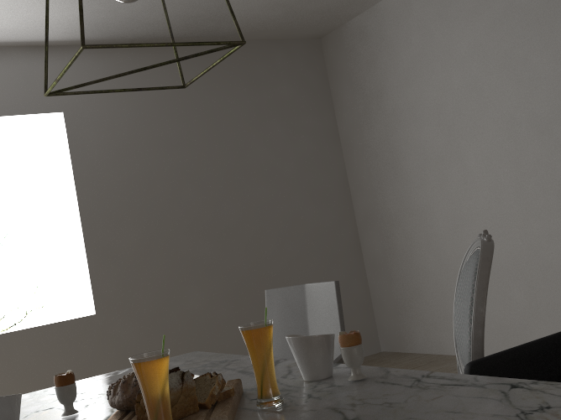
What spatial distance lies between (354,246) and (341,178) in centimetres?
51

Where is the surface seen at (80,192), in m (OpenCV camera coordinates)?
(-1.23, -0.11, 4.57)

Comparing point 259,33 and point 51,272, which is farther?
point 259,33

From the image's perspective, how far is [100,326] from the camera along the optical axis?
453 centimetres

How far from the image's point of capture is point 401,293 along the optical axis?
5.19 meters

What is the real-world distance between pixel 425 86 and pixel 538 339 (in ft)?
10.4

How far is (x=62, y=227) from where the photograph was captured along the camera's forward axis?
4.90 metres

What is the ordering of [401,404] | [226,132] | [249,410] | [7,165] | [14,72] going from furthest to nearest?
[226,132], [7,165], [14,72], [249,410], [401,404]

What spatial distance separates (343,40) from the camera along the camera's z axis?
535cm

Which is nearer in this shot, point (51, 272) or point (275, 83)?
point (51, 272)

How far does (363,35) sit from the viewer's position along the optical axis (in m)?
5.14

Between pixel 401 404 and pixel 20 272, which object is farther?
pixel 20 272

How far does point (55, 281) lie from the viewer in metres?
4.83

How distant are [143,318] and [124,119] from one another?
1.27m

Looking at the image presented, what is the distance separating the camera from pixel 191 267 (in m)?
4.86

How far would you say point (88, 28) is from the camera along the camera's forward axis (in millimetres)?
1230

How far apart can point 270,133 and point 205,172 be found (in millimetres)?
596

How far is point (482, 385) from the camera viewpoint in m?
1.33

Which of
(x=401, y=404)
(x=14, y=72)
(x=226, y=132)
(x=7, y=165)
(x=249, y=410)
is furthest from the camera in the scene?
(x=226, y=132)

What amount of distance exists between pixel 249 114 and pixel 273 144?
276mm

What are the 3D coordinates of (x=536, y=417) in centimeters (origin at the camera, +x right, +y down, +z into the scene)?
(36, 30, 108)

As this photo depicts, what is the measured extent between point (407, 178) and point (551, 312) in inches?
52.2

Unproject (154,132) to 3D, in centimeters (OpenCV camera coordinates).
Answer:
(-83, -51, 485)
